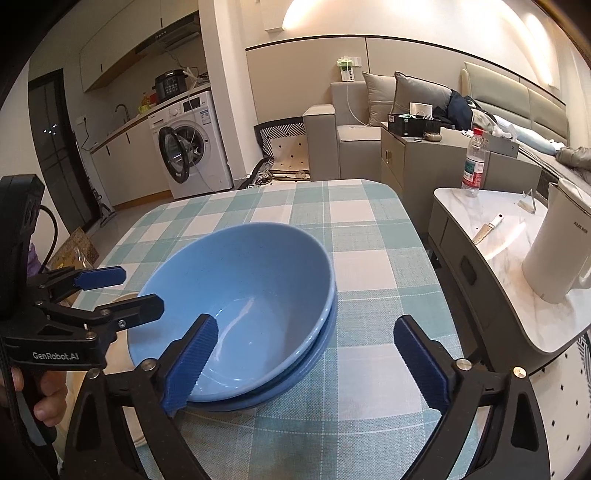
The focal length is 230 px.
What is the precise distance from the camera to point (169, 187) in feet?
5.46

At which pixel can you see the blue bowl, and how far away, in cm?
(244,307), 21.8 cm

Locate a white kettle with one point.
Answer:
(558, 247)

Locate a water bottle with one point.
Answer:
(475, 163)

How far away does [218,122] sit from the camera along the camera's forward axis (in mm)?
1357

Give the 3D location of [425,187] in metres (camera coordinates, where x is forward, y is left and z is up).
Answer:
(0.702, -0.426, 0.242)

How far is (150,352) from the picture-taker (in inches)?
5.23

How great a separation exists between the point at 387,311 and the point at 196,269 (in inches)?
8.16

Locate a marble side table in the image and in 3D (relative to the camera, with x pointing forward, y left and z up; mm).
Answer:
[458, 206], at (536, -441, 141)

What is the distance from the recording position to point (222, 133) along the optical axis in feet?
4.62

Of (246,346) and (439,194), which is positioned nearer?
(246,346)

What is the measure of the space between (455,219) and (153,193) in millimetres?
2398

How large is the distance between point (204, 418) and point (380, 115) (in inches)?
72.80

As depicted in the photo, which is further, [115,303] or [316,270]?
[316,270]

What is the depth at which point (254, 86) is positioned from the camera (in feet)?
5.13

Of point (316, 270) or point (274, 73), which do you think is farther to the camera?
point (274, 73)

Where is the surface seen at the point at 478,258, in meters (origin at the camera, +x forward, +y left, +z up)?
(0.402, -0.388, -0.006)

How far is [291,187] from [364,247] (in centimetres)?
26.0

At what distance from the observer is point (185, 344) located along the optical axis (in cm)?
7.9

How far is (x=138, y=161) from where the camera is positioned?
158.9 centimetres

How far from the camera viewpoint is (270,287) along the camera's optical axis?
21.6 centimetres
